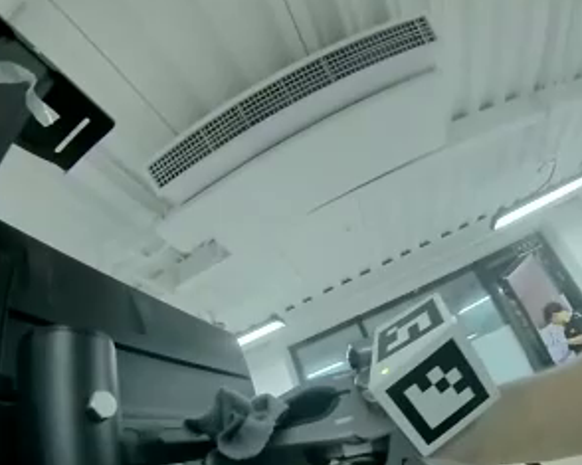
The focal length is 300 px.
[request] I'd like the distance from the camera to point 507,232. Roughly is fine. Don't use digits.
[reply] Three hundred seventeen centimetres.
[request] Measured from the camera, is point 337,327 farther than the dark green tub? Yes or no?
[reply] Dark green tub not found.
[request] Locate the cloth with one point.
[reply] 238,420
[request] Next: depth of point 335,319 minus depth of point 541,105. Roughly is fine. Don't use digits.
[reply] One hundred seventy-eight centimetres.
